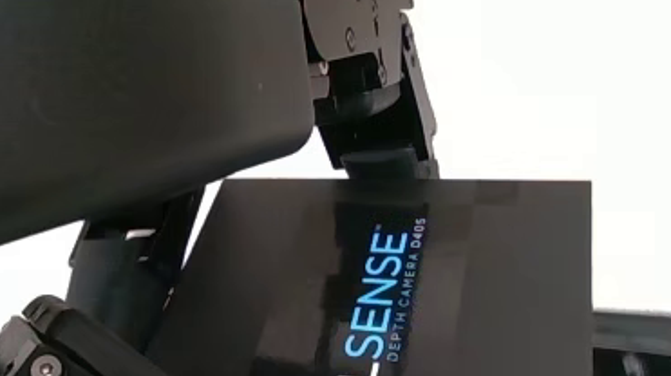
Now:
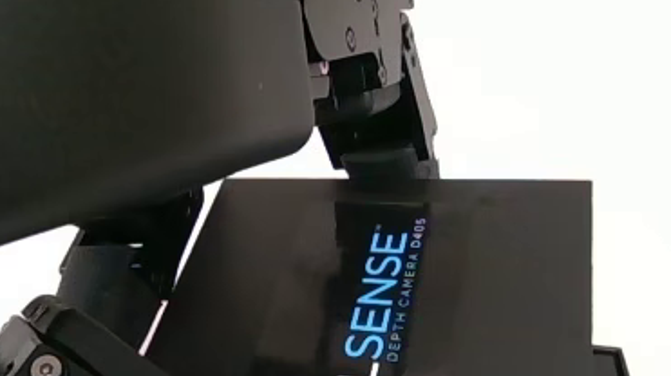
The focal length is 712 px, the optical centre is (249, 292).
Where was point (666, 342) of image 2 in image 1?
out of view
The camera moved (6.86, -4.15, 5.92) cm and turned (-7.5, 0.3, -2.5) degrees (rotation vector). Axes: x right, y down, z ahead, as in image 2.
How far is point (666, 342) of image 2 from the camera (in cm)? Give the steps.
Same point in image 1: out of view, so can't triangulate
Depth by eye ≈ 27.2 cm
